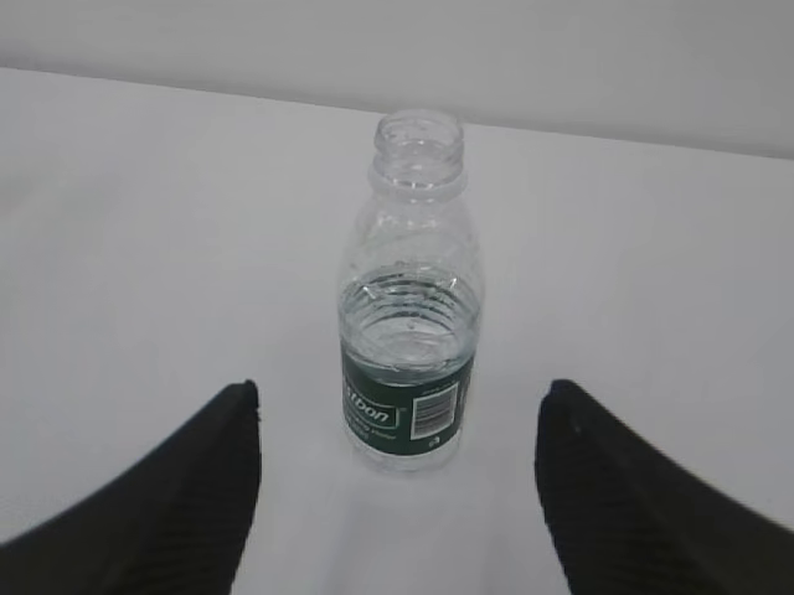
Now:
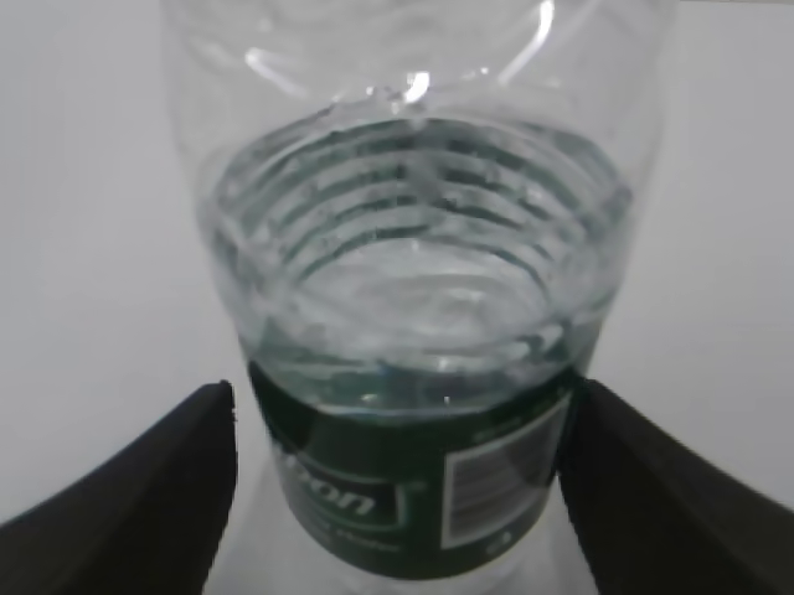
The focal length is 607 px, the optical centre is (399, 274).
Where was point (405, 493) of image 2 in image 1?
[399, 412]
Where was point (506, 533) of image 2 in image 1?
[437, 437]
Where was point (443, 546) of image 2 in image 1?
[411, 438]
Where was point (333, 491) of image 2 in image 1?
[373, 411]
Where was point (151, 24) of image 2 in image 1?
[242, 123]
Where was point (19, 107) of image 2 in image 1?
[163, 186]
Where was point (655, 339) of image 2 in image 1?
[533, 364]
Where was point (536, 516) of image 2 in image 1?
[450, 435]
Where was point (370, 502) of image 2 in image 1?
[386, 416]
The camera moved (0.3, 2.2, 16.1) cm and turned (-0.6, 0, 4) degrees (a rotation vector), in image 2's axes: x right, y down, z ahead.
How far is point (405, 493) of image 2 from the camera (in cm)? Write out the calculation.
Same point in image 1: (399, 412)
Lens distortion: small
Without the rotation = (399, 412) rotated by (0.6, 0, -4) degrees = (408, 405)
Parallax in y = 405 - 493 = -88 px
Pixels from centre = 405 - 274 = 131 px
Depth = (focal length × move down - pixels from centre × move ahead) / parallax = (607 × 2.2 - 131 × 16.1) / (-88) = (1335.4 - 2109.1) / (-88) = -773.7 / (-88) = 8.8 cm
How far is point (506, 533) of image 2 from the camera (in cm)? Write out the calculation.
Same point in image 1: (437, 437)
Lens distortion: small
Without the rotation = (437, 437) rotated by (0.6, 0, -4) degrees = (448, 427)
Parallax in y = 427 - 533 = -106 px
Pixels from centre = 427 - 274 = 153 px
Depth = (focal length × move down - pixels from centre × move ahead) / parallax = (607 × 2.2 - 153 × 16.1) / (-106) = (1335.4 - 2463.3) / (-106) = -1127.9 / (-106) = 10.6 cm
